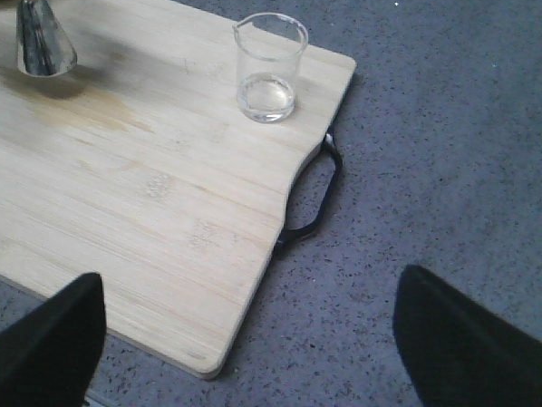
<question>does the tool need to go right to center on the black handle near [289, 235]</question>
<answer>yes</answer>
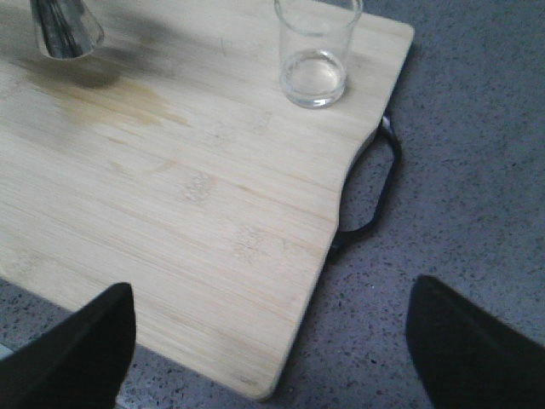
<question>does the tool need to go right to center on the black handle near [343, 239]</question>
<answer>yes</answer>
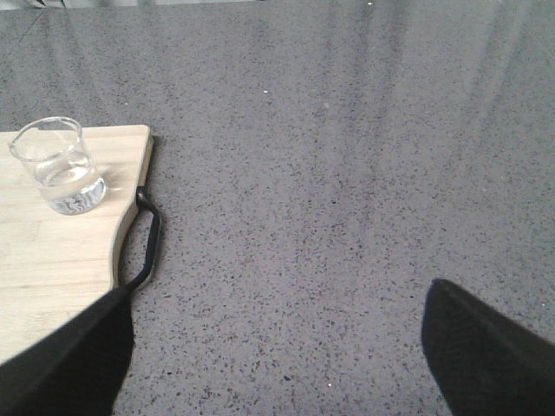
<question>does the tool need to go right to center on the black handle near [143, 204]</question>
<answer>no</answer>
